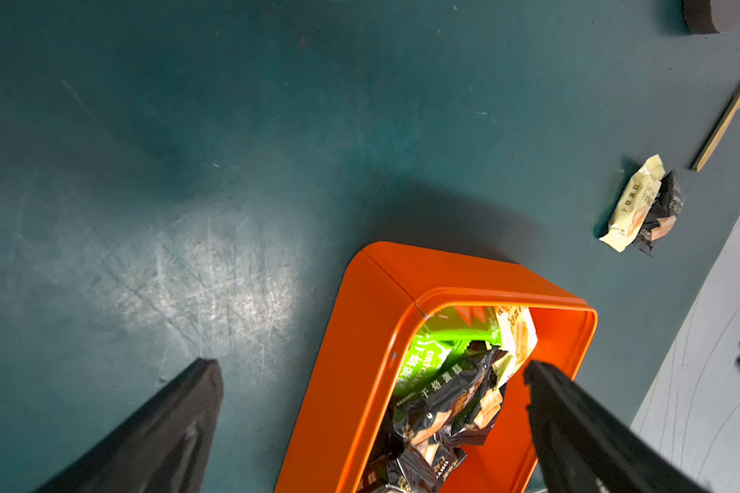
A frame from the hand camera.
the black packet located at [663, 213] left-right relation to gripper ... right
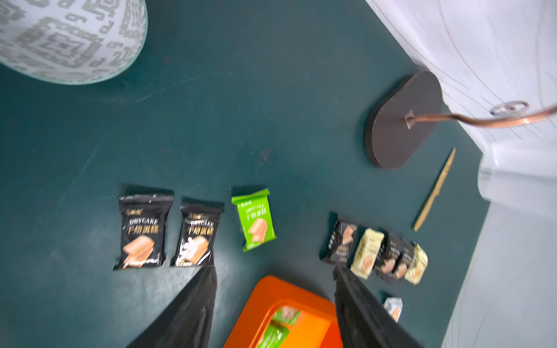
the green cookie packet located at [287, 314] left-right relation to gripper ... right
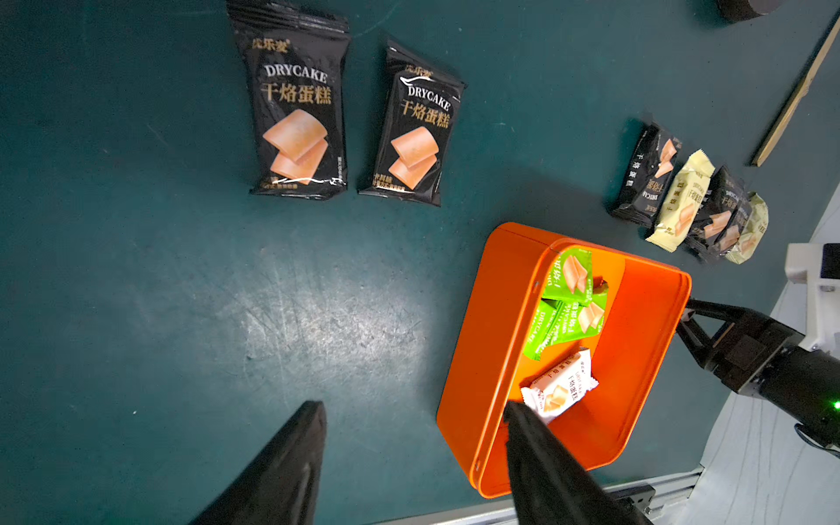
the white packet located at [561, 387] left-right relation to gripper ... right
